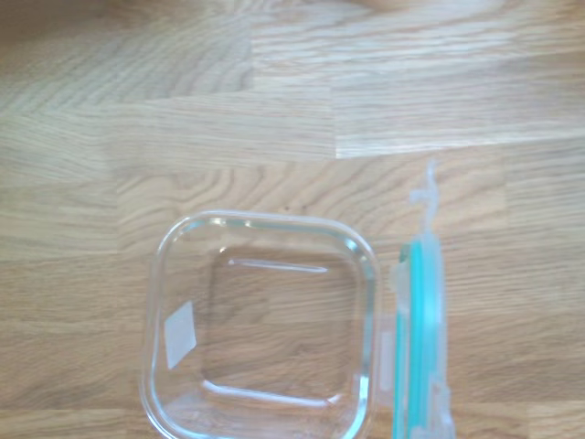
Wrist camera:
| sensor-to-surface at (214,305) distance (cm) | 35.4 |
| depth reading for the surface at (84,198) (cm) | 37.4 |
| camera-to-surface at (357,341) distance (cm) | 33.8 |
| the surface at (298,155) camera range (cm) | 35.3 |
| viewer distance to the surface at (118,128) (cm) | 37.4 |
